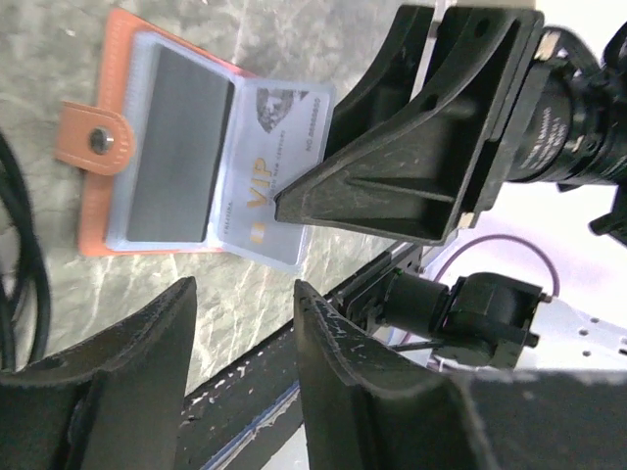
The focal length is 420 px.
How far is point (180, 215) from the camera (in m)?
0.21
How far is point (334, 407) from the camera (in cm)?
8.6
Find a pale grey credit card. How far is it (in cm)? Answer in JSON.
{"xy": [281, 108], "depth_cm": 21.4}
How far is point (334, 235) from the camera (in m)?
0.37
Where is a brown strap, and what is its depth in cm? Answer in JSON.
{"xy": [84, 119], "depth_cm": 14.8}
